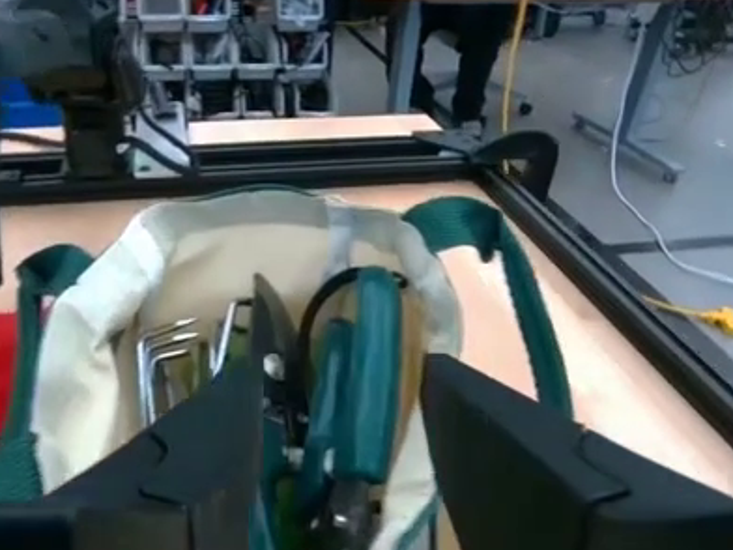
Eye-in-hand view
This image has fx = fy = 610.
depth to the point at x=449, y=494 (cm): 9
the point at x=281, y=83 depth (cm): 208
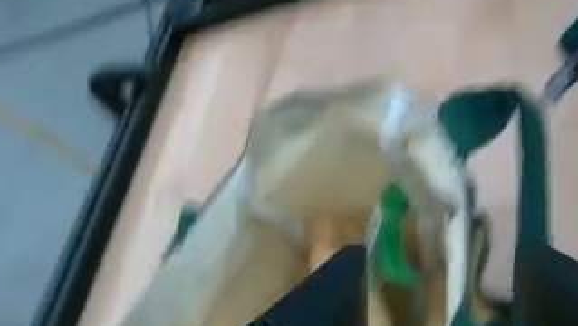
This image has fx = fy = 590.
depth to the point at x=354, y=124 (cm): 27
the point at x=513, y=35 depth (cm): 43
